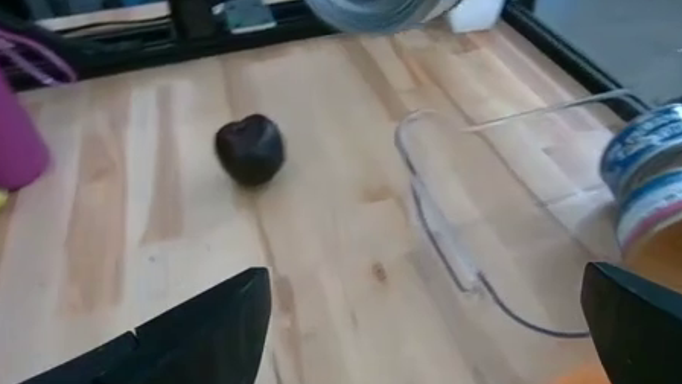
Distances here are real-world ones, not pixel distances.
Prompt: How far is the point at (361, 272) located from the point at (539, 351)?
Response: 12.9 centimeters

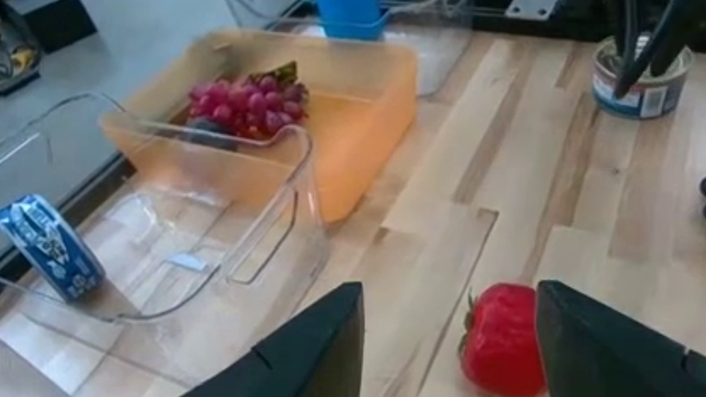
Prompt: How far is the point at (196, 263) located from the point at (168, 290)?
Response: 3.0 centimeters

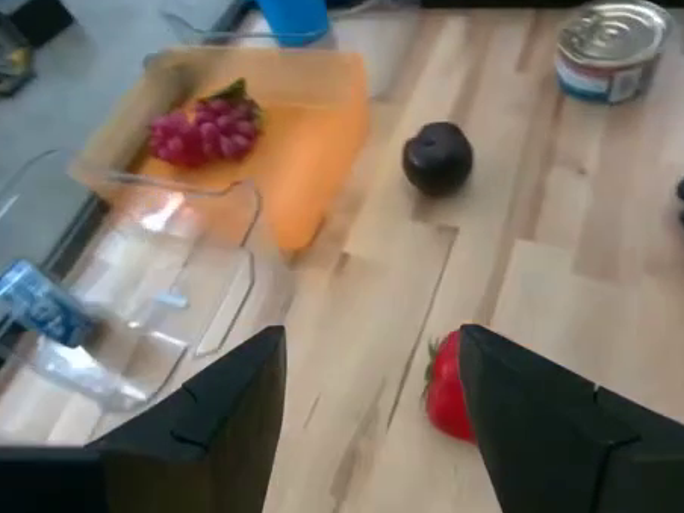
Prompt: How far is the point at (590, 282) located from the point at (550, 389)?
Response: 31.0 centimeters

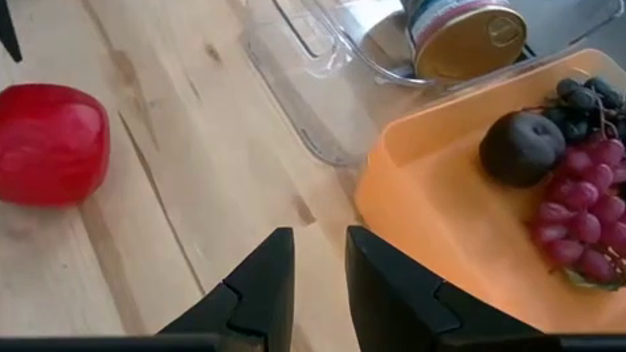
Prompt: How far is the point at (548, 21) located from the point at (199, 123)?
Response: 31.2 centimeters

